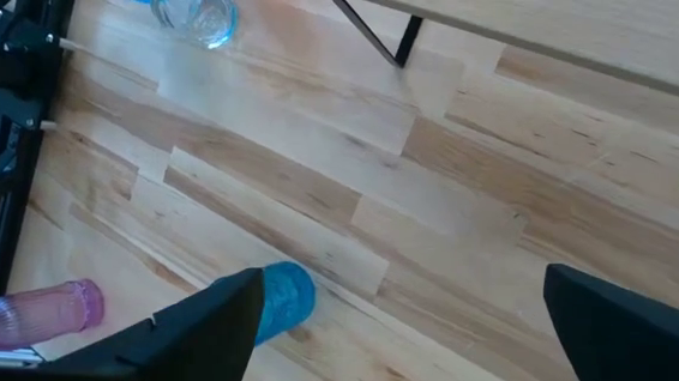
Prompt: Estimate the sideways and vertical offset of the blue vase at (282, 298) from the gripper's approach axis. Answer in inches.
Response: 3 in to the left, 5 in down

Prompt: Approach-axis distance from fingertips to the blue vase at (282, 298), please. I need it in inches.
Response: approx. 7 in

